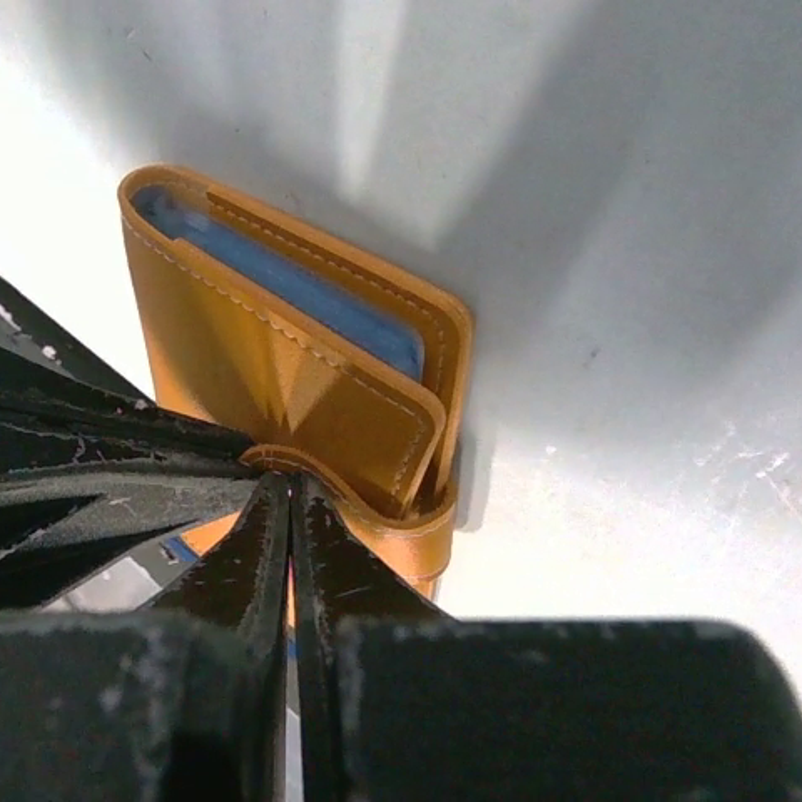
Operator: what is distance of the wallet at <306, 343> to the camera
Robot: 119 mm
